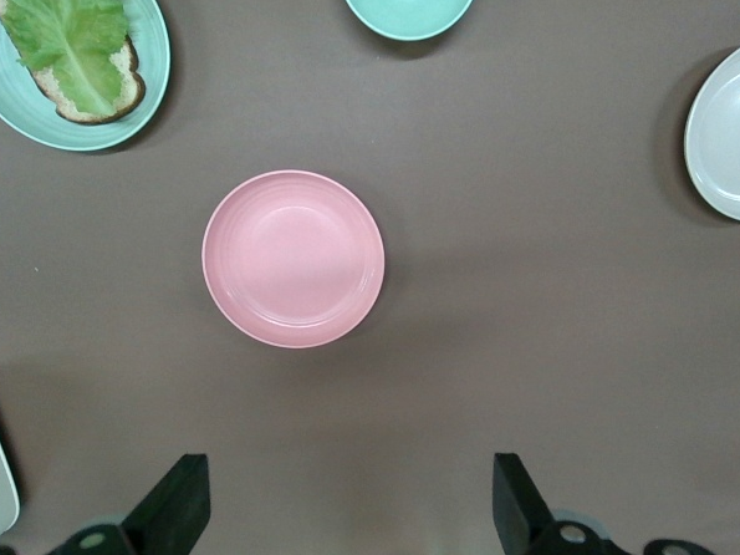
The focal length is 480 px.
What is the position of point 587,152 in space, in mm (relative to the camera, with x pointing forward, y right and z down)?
(529, 243, -139)

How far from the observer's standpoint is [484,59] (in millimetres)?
506

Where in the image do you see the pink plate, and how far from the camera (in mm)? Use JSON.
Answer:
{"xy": [295, 258], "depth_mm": 552}

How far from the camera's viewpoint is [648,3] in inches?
19.46

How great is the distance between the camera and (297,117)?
1.702 ft

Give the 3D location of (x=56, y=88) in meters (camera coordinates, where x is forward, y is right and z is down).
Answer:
(0.487, -0.312, -0.188)

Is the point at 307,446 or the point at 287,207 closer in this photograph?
the point at 287,207

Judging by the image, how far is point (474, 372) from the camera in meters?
0.587

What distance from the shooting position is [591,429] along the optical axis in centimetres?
60.7

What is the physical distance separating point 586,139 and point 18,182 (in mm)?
623

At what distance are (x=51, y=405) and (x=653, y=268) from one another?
74.3 cm

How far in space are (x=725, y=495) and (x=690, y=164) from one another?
0.457 metres

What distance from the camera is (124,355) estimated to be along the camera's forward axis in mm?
577

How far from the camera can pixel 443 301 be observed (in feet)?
1.860

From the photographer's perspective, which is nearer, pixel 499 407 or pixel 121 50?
pixel 121 50

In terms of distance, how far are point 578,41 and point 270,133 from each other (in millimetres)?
342

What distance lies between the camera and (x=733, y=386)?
59.6 cm
